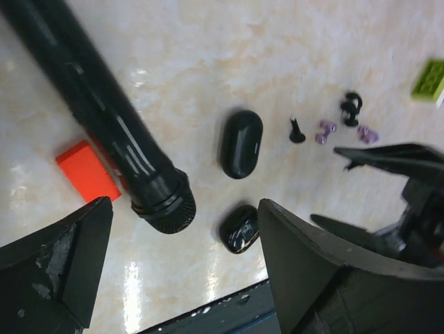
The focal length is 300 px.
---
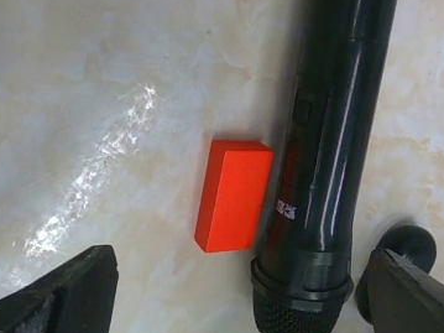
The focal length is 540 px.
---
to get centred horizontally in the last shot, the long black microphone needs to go left.
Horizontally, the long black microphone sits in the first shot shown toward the left.
